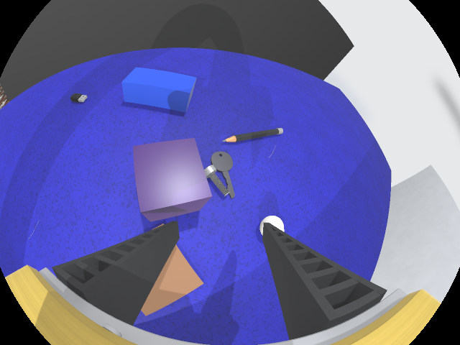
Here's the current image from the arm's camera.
Find the left/right offset of the pencil relative to the tips of the gripper. Reply in plain English.
Answer:
Roughly 0.039 metres to the right for the pencil.
In the direction the fingers point, how far is the pencil ahead of the jaws? Reply in plain English.
Answer:
0.118 metres.
In the wrist image, what vertical offset does the cube located at column 169, row 179 have from the end effector's pointing axis? Reply in plain English.
Answer:
It's 0.038 metres up.
To get the tool pointing straight at the bolt, which way do I go and by how much? Reply in plain English.
Answer:
Move 0.010 metres to the left and 0.031 metres up.
is it lined up with the key within 0.02 metres or not
(yes/no)
Answer:
no
